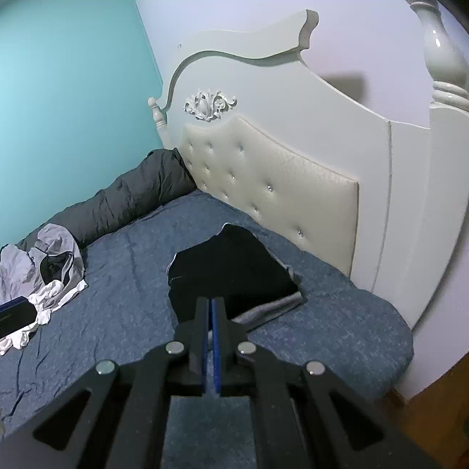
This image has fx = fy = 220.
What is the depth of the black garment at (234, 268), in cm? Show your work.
True size ≈ 21.2 cm
Edge pixels: (169, 295), (270, 254)
Size in pixels = sqrt((270 - 169)^2 + (295 - 254)^2) = 109 px
Depth = focal length * true size / size in pixels = 220 * 21.2 / 109 = 42.8 cm
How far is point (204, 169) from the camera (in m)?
0.86
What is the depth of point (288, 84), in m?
0.30
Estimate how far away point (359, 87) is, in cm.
25.1
